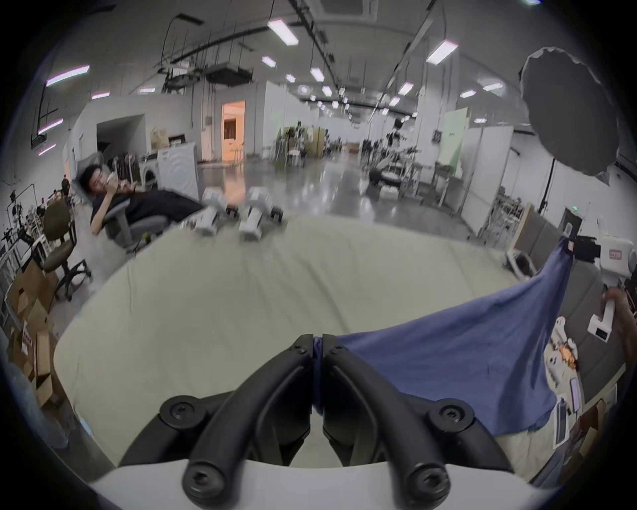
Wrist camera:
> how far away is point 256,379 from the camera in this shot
Maybe 6.4 cm.
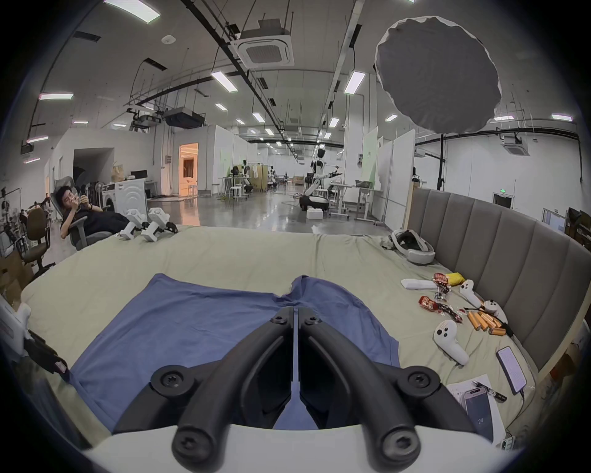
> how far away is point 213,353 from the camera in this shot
Maybe 26.7 cm.
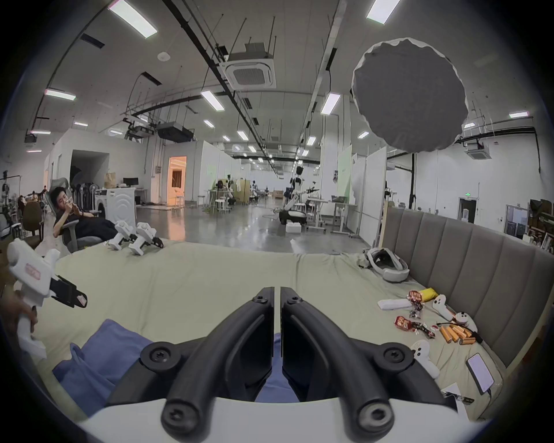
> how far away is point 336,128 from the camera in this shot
Maybe 540.4 cm.
